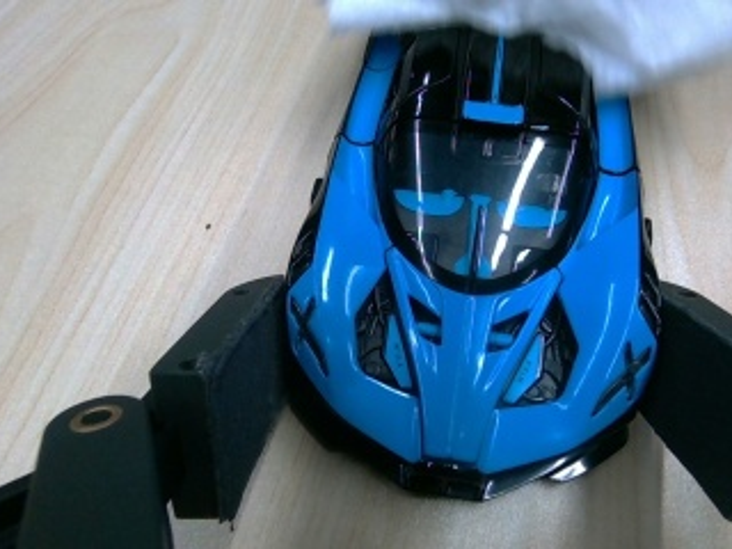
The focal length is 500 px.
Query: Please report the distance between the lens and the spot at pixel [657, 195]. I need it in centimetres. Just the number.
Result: 12.0
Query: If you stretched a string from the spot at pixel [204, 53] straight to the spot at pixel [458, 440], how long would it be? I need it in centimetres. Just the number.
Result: 14.1
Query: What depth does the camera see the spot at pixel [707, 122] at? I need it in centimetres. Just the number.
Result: 13.1
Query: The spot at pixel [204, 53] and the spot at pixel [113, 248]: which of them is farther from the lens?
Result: spot at pixel [204, 53]
